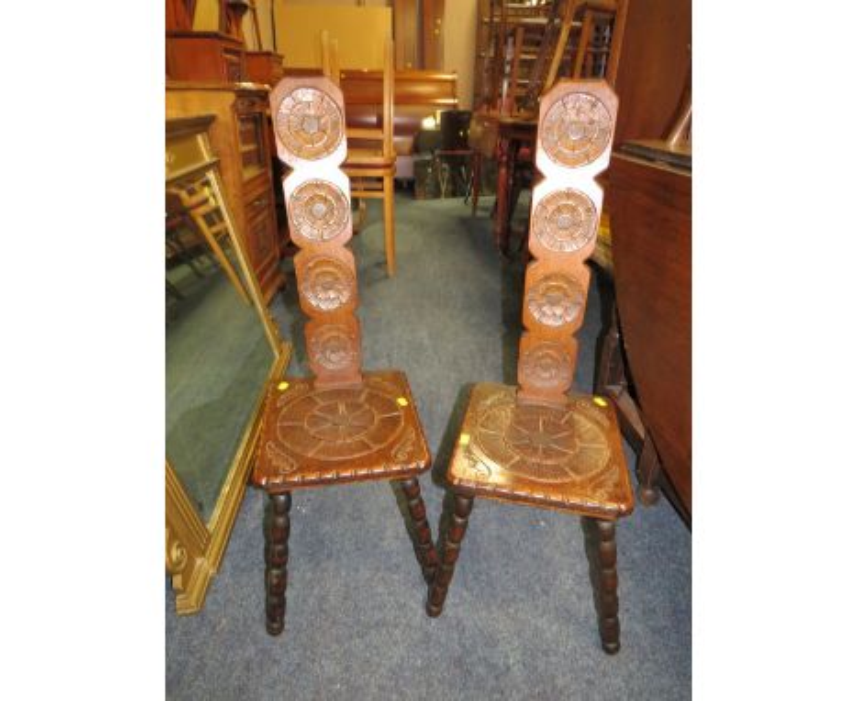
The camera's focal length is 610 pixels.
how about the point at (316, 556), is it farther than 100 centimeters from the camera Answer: Yep
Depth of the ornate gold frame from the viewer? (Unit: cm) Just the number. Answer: 110.2
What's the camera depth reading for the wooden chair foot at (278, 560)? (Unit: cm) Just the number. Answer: 105.3
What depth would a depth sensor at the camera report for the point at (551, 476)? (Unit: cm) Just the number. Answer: 96.3
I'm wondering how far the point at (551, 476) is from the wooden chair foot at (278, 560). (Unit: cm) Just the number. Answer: 49.1
